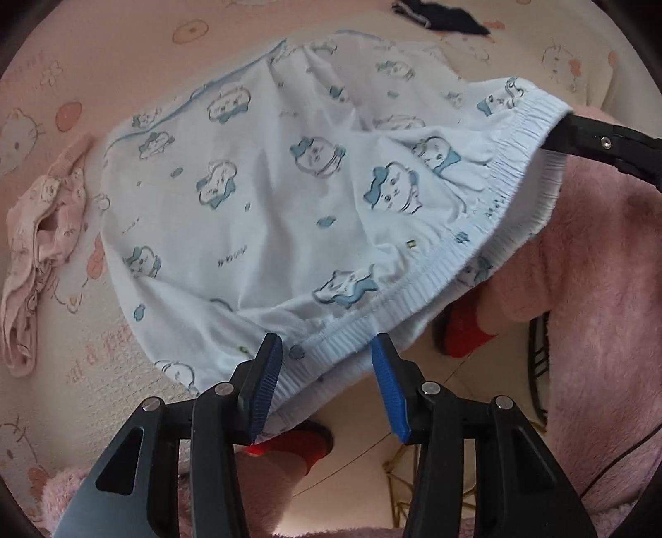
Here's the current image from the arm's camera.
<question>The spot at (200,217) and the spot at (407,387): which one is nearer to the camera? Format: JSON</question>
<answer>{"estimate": "spot at (407,387)"}</answer>
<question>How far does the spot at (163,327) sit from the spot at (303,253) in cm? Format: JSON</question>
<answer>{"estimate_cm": 12.4}</answer>
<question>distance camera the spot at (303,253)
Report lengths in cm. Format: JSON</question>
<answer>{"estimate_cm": 18.9}</answer>
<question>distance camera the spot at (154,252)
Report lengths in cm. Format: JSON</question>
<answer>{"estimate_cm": 18.7}</answer>
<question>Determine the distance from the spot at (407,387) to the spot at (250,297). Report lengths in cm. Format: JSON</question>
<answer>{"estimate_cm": 13.1}</answer>
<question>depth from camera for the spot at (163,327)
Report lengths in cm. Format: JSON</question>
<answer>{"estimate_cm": 16.2}</answer>
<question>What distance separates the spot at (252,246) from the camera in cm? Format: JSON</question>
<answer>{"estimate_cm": 18.7}</answer>
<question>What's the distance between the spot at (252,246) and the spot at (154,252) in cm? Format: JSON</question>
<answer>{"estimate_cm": 9.6}</answer>
